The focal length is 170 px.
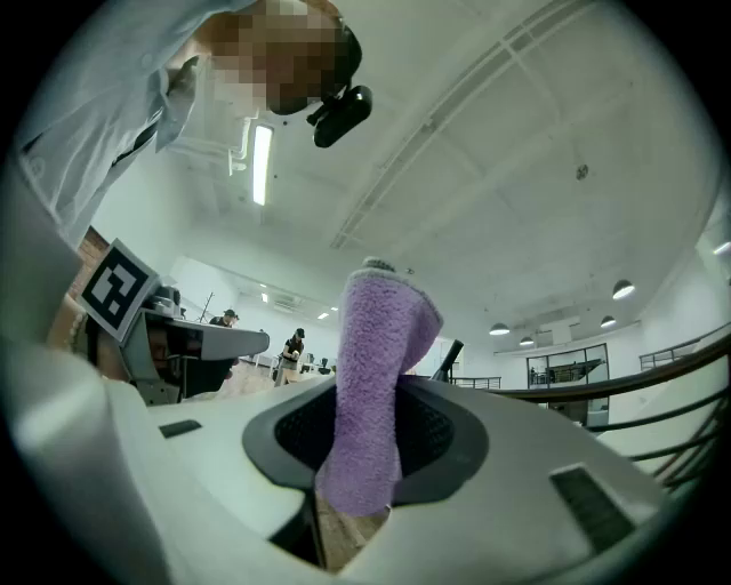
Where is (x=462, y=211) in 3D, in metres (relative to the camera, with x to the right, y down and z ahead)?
(1.624, -1.324, 2.574)

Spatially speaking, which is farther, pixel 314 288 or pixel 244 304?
pixel 244 304

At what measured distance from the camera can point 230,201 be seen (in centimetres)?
262.6

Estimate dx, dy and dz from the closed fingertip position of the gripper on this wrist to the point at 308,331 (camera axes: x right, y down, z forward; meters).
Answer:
(-2.364, 1.688, 6.723)

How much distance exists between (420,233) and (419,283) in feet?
5.78

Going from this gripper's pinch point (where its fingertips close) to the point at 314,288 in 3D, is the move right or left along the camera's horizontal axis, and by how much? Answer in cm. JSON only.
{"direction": "left", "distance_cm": 105.6}

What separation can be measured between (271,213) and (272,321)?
4.92m

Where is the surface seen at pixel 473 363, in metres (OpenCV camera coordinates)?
(4.059, 2.815, 5.654)

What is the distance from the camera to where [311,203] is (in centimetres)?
278.3

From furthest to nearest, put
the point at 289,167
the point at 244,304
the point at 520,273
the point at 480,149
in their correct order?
1. the point at 244,304
2. the point at 520,273
3. the point at 289,167
4. the point at 480,149

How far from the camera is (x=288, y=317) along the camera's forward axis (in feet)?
22.40

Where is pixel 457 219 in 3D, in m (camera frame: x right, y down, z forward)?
(1.611, -1.237, 2.732)

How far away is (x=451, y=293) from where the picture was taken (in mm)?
4815

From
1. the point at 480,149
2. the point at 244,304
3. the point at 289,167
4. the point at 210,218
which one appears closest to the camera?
the point at 480,149

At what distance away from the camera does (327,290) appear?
140.91 inches

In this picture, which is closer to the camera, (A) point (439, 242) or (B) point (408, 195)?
(B) point (408, 195)

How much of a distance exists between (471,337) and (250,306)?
27.884ft

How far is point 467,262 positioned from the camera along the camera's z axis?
3.56 m

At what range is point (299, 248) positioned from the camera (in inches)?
136.47

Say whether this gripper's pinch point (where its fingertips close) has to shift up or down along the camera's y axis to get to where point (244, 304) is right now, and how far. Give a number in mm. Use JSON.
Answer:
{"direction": "down", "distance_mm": 546}

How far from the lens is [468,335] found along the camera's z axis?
17.645 ft

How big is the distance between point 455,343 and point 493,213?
114.99 inches

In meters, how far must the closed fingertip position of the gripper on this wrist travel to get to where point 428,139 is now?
2.37

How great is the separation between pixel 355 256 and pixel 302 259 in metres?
1.23

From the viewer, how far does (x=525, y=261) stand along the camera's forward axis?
3.01 meters

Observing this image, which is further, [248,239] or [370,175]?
[248,239]

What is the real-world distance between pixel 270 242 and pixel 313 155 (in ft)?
6.44
